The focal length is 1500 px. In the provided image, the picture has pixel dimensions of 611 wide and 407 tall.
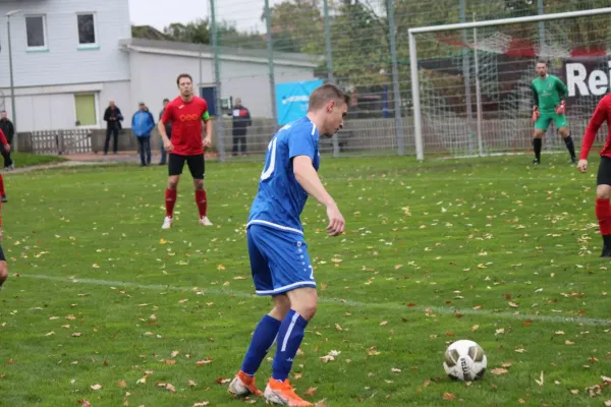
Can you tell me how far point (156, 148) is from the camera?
64606 millimetres

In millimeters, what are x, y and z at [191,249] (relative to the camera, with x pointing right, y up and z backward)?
(-1417, -578, -18775)

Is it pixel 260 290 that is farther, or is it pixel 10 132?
pixel 10 132

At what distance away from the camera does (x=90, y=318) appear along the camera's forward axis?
12.9 metres

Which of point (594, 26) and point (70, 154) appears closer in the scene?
point (594, 26)

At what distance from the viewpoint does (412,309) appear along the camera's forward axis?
12.4 metres

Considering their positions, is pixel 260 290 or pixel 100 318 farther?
pixel 100 318

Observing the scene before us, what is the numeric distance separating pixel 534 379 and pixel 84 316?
206 inches

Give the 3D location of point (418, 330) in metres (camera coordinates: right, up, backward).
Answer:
(0.84, -0.95, -11.26)

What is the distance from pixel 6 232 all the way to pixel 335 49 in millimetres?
22048

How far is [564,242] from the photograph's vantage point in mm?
16697

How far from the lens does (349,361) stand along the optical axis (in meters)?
10.1

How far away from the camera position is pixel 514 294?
12835 millimetres

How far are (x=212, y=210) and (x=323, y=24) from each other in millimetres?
19601

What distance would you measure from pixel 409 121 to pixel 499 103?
507 cm

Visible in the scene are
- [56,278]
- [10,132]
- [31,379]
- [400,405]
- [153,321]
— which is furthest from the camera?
[10,132]

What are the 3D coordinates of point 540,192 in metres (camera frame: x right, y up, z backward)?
(3.74, 0.17, -23.97)

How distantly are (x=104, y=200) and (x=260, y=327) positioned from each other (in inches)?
827

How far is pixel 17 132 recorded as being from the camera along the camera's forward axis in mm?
69604

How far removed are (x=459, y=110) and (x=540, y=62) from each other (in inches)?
218

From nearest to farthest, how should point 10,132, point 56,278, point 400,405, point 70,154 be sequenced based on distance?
point 400,405 < point 56,278 < point 10,132 < point 70,154

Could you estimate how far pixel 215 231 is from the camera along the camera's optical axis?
69.5 feet

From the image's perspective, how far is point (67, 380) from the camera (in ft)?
32.7
